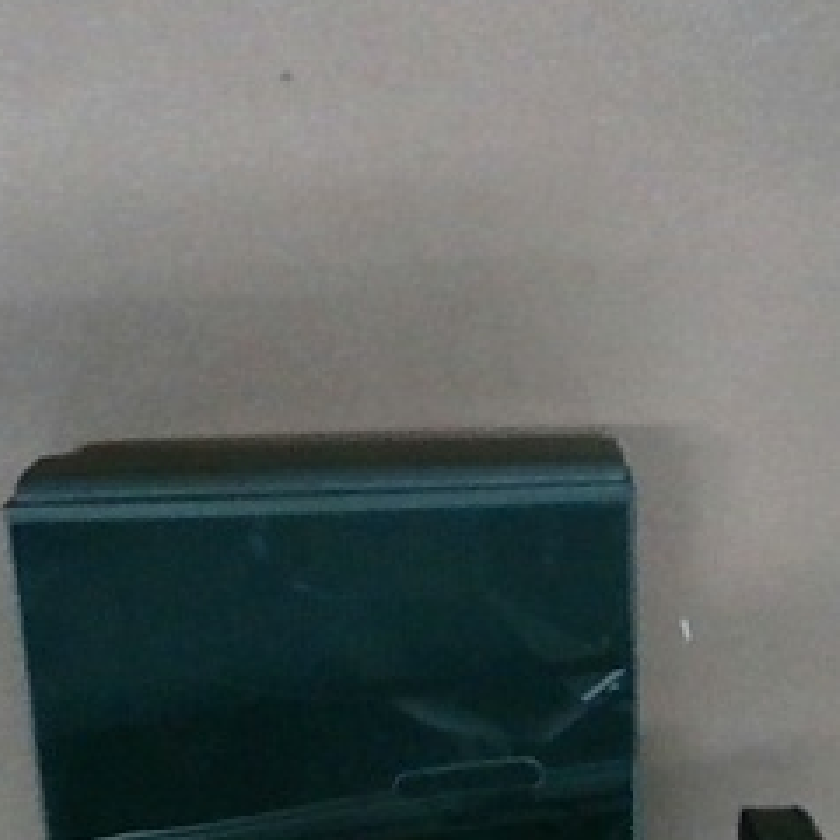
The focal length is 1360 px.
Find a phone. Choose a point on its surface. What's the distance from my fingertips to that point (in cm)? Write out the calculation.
Where the fingertips would meet: at (342, 838), depth ≈ 16.4 cm
Phone: at (323, 771), depth ≈ 15.6 cm
Forward = object depth - fingertip depth = 15.6 - 16.4 = -0.8 cm
Right of the fingertips ≈ -0.2 cm
Down from the fingertips ≈ -1.0 cm
Total distance = √(forward² + right² + down²) = √((-0.8)² + (-0.2)² + (-1.0)²) = 1.3 cm
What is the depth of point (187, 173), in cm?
16.0
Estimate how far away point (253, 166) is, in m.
0.159
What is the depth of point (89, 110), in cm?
15.9
